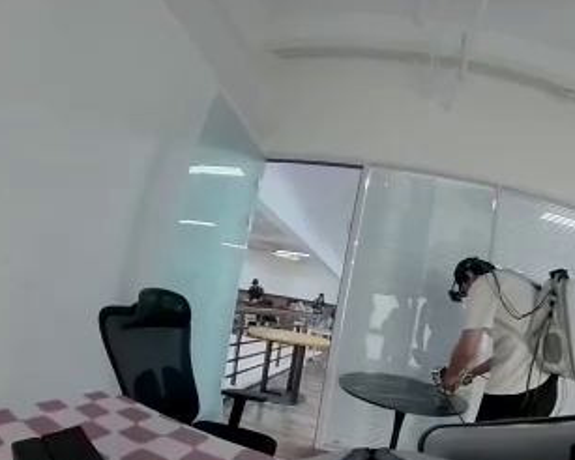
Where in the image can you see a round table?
(396, 388)

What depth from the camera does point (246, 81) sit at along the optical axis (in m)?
2.606

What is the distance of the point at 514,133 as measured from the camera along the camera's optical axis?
6.482ft

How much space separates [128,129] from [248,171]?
3.728 feet

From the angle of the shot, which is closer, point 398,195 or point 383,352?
point 383,352

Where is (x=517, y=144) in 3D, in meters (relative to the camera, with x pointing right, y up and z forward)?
(1.860, 0.859, 1.941)

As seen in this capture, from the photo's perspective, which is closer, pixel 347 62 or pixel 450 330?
pixel 450 330

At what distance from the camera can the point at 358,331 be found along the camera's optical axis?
2007mm

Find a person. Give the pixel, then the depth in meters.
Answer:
(501, 345), 0.838 meters

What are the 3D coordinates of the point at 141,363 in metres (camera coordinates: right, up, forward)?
(-0.653, -0.526, 1.115)

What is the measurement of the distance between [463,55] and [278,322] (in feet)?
10.252

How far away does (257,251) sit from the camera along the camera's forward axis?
10.603ft

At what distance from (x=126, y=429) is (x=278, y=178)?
8.187 ft

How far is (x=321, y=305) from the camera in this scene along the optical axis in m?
2.811

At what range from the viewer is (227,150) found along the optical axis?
86.47 inches

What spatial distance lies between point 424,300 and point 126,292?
1957 mm

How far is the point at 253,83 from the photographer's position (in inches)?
107.25

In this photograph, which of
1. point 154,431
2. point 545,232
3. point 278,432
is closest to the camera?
point 154,431

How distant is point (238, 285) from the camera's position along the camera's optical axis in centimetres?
250.2
